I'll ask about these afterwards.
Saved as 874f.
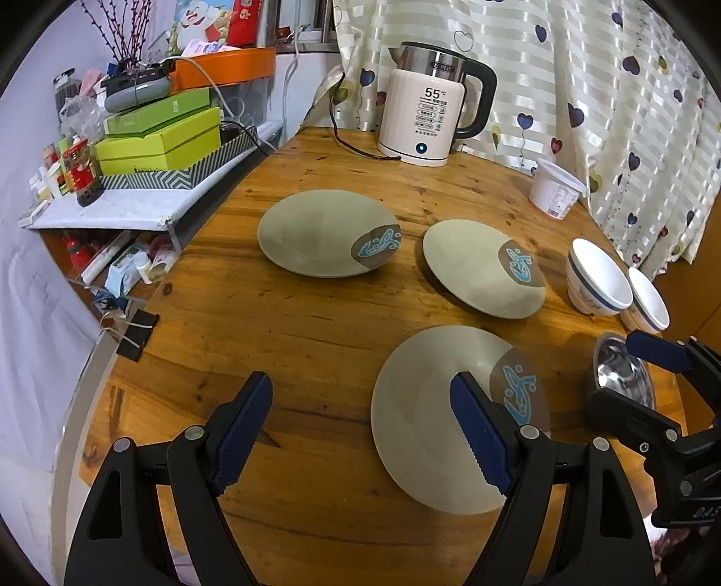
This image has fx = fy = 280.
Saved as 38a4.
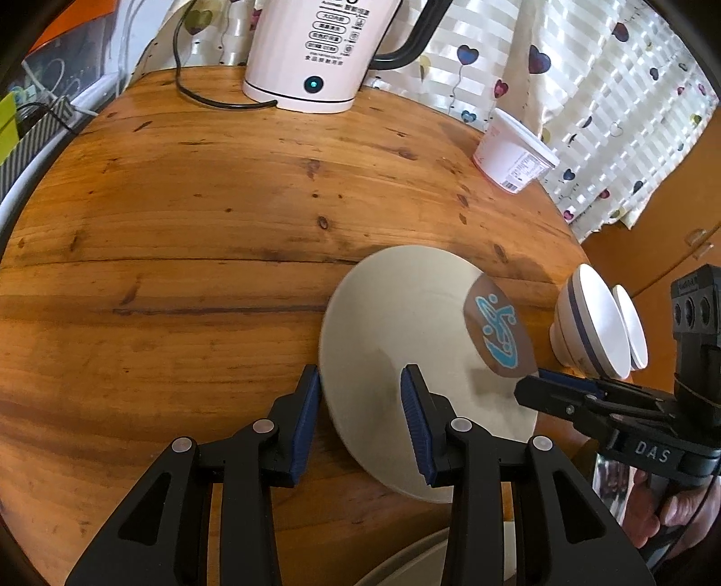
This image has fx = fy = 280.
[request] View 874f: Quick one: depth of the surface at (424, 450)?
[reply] approximately 163 millimeters
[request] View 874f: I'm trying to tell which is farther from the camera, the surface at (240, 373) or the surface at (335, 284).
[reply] the surface at (335, 284)
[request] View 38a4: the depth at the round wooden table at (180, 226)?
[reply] approximately 138 millimeters
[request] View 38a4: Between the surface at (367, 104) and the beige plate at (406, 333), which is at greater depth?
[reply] the surface at (367, 104)
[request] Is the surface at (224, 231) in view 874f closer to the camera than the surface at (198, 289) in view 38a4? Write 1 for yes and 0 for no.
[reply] 0
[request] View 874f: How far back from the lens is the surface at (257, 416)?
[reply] approximately 92 millimeters
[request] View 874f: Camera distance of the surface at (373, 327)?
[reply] approximately 229 millimeters
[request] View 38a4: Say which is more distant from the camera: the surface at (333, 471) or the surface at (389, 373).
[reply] the surface at (389, 373)
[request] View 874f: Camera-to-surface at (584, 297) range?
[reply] approximately 241 millimeters
